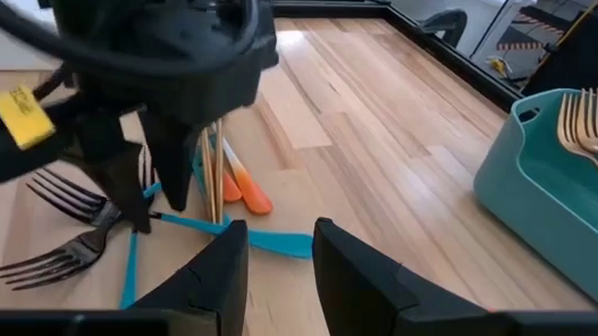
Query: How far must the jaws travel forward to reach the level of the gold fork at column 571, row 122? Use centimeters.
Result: 21.9 centimetres from the fingertips.
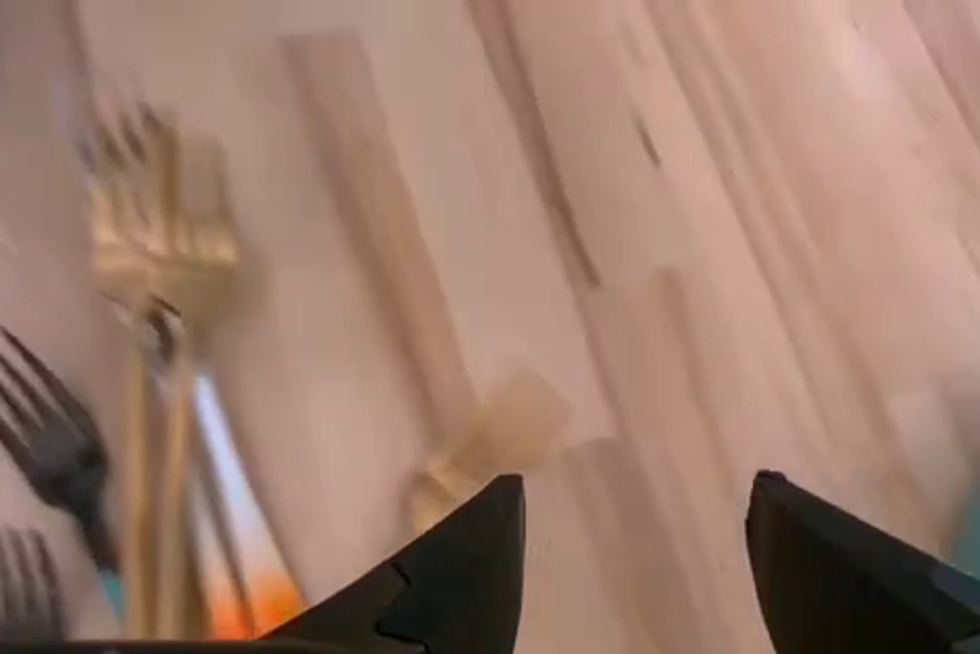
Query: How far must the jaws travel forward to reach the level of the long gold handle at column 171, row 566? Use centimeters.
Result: 7.4 centimetres from the fingertips.
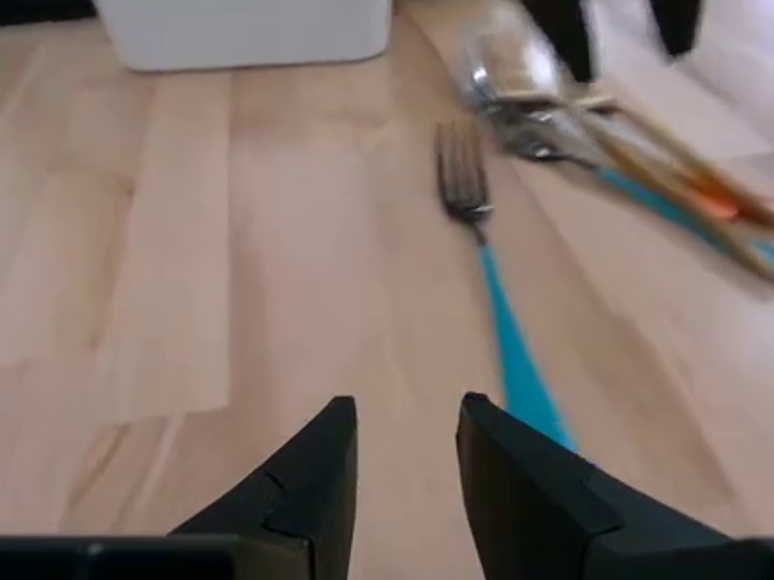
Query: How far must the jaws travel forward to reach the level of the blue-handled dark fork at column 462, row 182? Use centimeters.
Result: 17.8 centimetres from the fingertips.
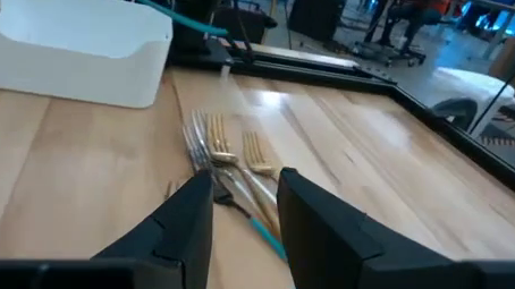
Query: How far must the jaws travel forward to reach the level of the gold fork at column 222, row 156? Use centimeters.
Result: 21.6 centimetres from the fingertips.
